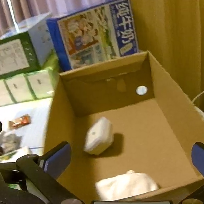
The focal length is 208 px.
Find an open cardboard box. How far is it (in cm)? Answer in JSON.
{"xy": [168, 81], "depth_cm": 36.3}
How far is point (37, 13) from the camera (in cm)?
138.8
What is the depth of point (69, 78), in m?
0.450
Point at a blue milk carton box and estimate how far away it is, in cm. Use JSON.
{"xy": [95, 32], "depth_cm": 61.8}
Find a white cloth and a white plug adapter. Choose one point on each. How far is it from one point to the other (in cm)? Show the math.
White cloth: pixel (126, 184), depth ≈ 28.5 cm
White plug adapter: pixel (99, 134), depth ≈ 37.7 cm
Difference across the image ≈ 7.8 cm
Depth difference = 37.7 - 28.5 = 9.2 cm
Total distance = √(difference across the image² + depth difference²) = √(7.8² + 9.2²) = 12.1 cm
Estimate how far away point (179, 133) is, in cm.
37.5
